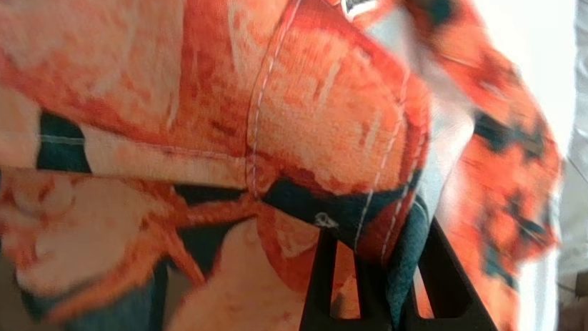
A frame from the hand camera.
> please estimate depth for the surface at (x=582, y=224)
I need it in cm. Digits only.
101.9
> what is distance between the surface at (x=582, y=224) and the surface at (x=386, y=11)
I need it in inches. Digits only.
39.1
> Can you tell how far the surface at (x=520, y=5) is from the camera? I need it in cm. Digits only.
47.7
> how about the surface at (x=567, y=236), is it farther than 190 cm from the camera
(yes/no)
no
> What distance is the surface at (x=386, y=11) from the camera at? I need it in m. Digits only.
0.278
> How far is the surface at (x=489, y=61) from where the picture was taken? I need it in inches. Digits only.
11.6
